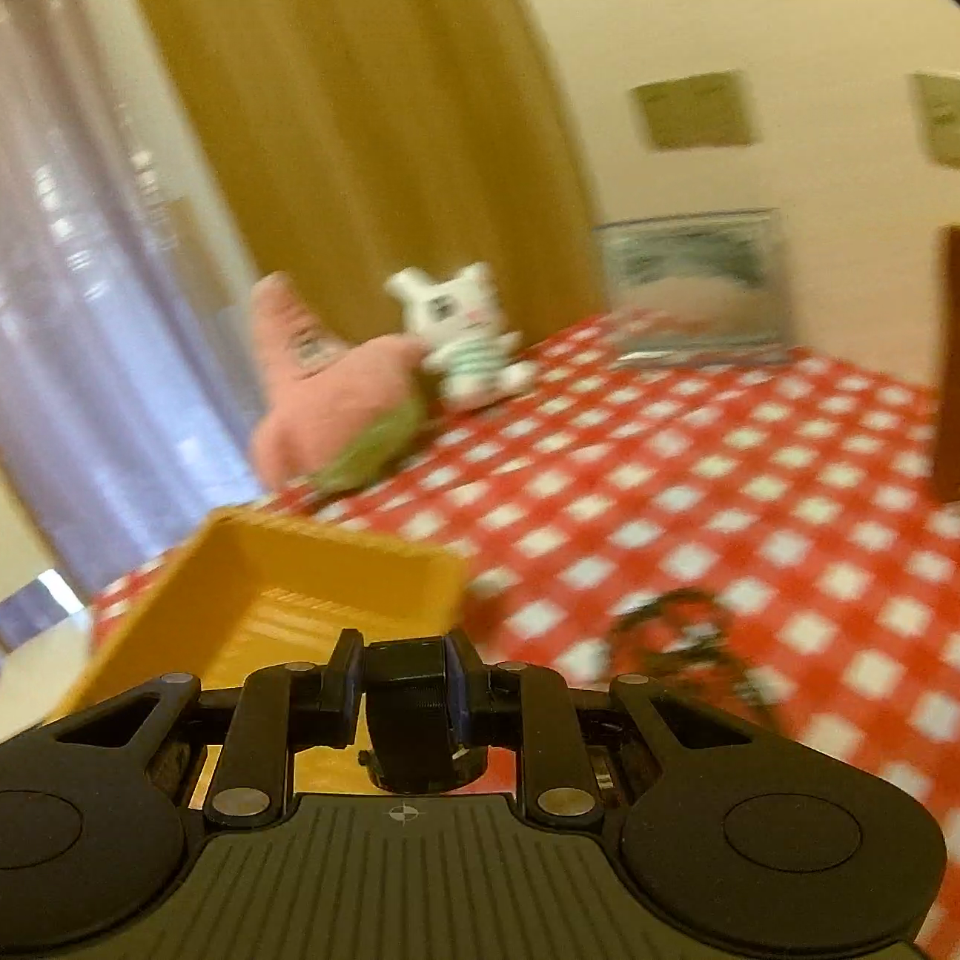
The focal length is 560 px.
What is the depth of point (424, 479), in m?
0.595
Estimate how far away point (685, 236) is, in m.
0.510
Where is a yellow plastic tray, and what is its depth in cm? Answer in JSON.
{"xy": [262, 590], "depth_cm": 46.0}
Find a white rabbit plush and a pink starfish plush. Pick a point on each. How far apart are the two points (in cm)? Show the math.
White rabbit plush: at (455, 316), depth ≈ 61.6 cm
Pink starfish plush: at (344, 409), depth ≈ 55.7 cm
Difference across the image ≈ 17.2 cm
Depth difference = 61.6 - 55.7 = 5.9 cm
Total distance = √(difference across the image² + depth difference²) = √(17.2² + 5.9²) = 18.2 cm
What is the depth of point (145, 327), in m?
1.278
